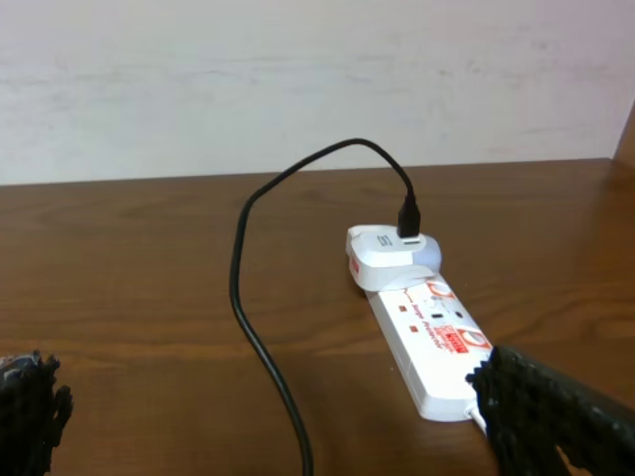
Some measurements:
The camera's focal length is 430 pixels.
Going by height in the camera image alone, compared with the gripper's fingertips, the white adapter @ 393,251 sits higher.
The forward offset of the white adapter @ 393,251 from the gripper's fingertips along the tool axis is 9.2 inches.
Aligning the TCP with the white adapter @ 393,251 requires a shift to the right.
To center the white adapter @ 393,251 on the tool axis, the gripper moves 4.2 inches right and 3.2 inches down.
